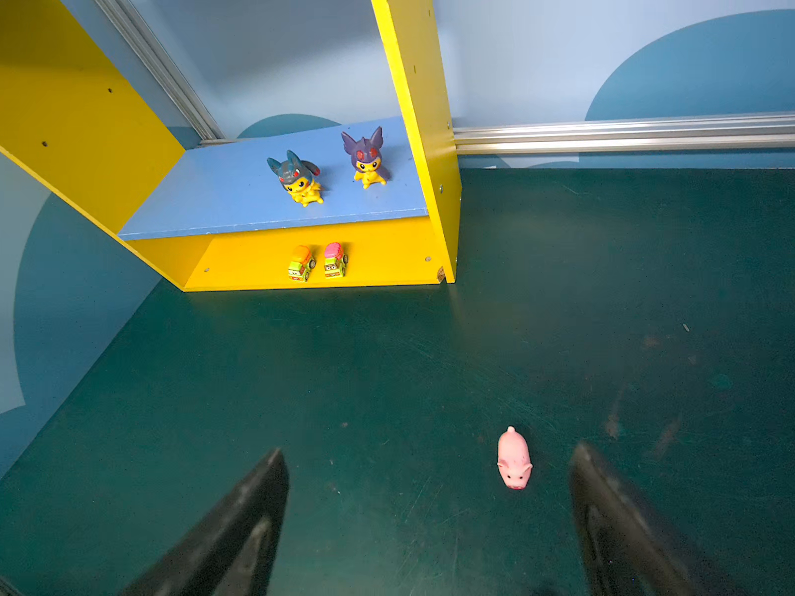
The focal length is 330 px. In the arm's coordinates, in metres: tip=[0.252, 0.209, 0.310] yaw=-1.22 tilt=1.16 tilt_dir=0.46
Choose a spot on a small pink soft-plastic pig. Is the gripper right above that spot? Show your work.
Small pink soft-plastic pig: pixel (515, 464)
Where the gripper would land: (492, 543)
Error right in the image ≈ 0.032 m
Error up in the image ≈ 0.058 m
Image right, in the arm's axes = (cos(yaw), sin(yaw)) = (cos(-1.22), sin(-1.22)) = (0.344, -0.939)
Image up, in the arm's axes = (-sin(yaw), cos(yaw)) = (0.939, 0.344)
Move = error right × image right + error up × image up = 0.032 × (0.344, -0.939) + 0.058 × (0.939, 0.344) = (0.065, -0.010) m
New position = tip + move = (0.252, 0.209) + (0.065, -0.010) = (0.317, 0.199) m
Length of the move = √(0.065² + (-0.010)²) = 0.066 m
Lined up (within 0.02 m)? 0.066 ≥ 0.02, so no
